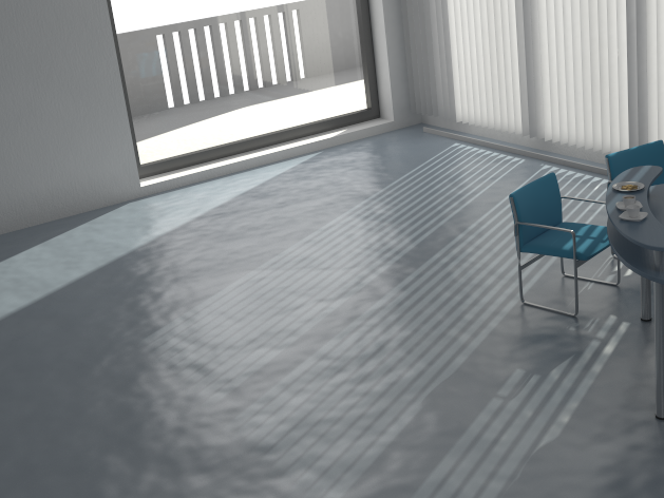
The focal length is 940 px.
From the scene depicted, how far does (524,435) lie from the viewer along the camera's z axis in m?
4.51

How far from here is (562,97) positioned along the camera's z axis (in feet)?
27.4

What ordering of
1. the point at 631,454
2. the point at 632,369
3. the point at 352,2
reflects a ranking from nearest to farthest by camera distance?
the point at 631,454
the point at 632,369
the point at 352,2

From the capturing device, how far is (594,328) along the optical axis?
5.44 metres

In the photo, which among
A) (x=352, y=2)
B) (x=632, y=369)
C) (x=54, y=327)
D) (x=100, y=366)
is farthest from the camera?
(x=352, y=2)

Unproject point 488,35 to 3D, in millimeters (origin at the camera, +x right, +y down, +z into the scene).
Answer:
(1520, -2079, 9023)

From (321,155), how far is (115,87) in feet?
7.43

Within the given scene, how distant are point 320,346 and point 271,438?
987 millimetres

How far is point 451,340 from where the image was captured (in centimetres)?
551

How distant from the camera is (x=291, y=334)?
581 cm

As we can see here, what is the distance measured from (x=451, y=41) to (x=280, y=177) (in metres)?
2.24

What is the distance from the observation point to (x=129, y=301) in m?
6.62

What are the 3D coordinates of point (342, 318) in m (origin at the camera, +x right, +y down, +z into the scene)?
(0.07, 0.43, 5.96)

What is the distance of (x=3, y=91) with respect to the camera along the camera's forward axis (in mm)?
8126

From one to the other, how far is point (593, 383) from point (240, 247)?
3338 mm

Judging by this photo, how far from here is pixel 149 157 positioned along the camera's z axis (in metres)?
9.34

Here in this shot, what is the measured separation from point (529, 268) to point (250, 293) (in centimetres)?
191

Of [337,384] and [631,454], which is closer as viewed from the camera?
[631,454]

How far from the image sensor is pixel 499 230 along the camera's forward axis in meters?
7.09

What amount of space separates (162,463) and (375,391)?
118cm

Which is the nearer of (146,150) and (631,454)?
(631,454)

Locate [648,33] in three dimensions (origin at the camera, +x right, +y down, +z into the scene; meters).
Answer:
(2.49, -1.70, 7.31)

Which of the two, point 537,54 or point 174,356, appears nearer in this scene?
point 174,356
